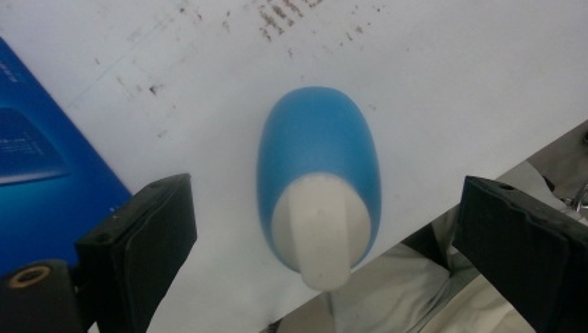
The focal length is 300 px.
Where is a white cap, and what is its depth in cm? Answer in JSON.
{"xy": [321, 225], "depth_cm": 8.9}
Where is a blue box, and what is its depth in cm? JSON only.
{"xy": [61, 190], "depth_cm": 23.2}
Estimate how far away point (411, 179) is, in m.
0.281
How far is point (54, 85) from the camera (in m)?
0.284
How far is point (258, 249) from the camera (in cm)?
30.2
